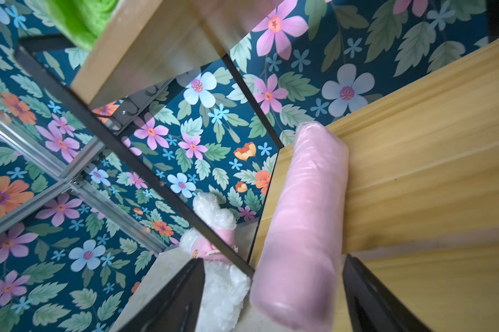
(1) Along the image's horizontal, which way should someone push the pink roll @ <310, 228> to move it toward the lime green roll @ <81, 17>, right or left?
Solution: Left
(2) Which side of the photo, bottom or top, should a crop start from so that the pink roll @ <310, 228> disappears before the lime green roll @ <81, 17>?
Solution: Bottom
